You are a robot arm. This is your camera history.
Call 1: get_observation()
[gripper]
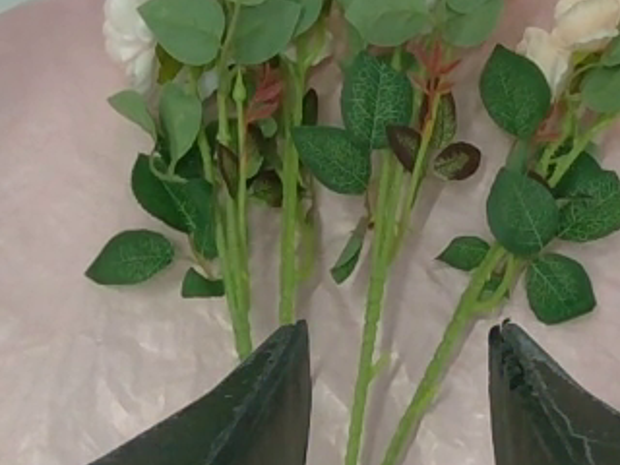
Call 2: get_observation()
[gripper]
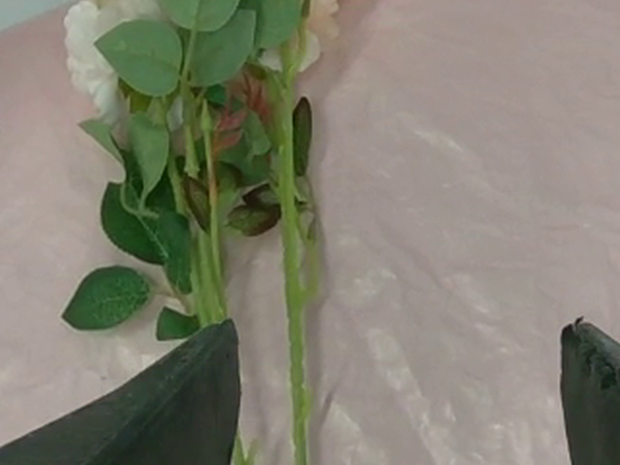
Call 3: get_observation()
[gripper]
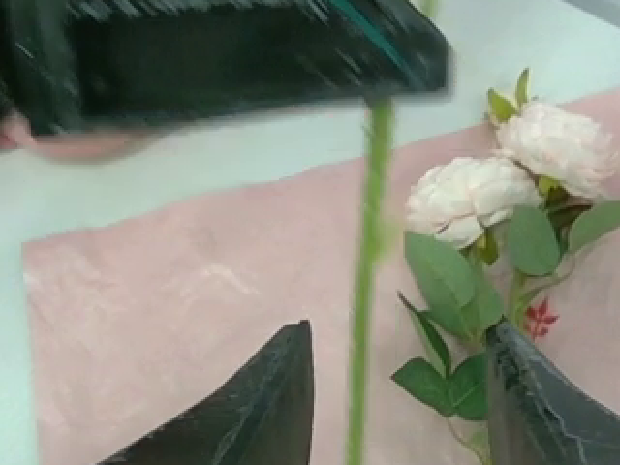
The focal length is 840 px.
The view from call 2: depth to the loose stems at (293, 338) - 0.361 meters
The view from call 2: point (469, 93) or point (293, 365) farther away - Point (469, 93)
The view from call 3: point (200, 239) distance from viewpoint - 0.517 meters
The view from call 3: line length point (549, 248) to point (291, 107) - 0.302 meters
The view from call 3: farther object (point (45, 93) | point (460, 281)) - Point (460, 281)
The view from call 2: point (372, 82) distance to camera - 0.421 meters
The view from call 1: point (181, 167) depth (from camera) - 0.390 meters
